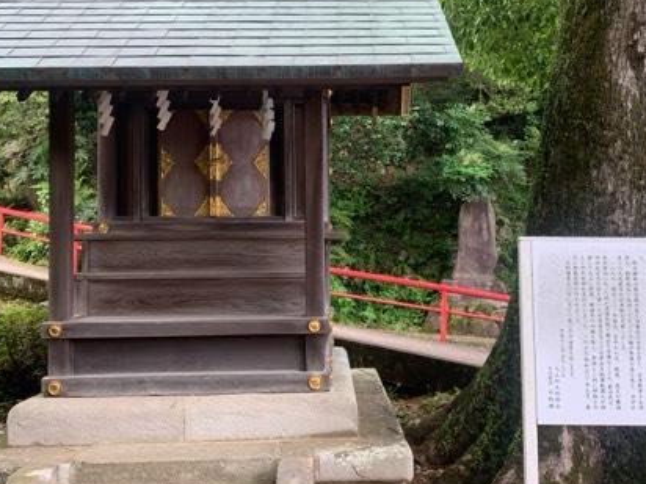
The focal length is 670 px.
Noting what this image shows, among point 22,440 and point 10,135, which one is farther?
point 10,135

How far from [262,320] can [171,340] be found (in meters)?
0.68

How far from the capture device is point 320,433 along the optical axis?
14.7ft

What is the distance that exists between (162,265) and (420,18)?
2572 millimetres

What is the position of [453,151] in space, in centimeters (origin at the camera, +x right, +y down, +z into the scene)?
(289, -201, 1455)

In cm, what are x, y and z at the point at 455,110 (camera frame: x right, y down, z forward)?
(294, -292, 1461)

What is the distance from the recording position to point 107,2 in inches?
186

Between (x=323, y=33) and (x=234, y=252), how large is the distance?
5.78 feet

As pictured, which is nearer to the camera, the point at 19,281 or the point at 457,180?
the point at 19,281

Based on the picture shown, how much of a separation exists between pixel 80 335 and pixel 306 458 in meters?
1.76

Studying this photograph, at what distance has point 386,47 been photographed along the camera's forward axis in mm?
3994

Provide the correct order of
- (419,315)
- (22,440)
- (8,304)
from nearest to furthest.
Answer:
(22,440), (8,304), (419,315)

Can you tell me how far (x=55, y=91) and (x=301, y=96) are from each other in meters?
1.68

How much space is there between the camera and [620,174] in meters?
4.38

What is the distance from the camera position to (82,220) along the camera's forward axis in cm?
1240

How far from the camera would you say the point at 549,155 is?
4.73 m

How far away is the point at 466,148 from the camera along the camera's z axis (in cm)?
1431

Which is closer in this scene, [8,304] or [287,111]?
[287,111]

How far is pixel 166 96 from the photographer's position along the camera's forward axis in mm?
4838

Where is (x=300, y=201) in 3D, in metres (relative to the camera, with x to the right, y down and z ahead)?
(-0.18, -0.32, 5.26)

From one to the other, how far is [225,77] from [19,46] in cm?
133

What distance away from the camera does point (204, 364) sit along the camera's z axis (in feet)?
15.7

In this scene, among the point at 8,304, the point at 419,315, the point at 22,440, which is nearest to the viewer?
the point at 22,440
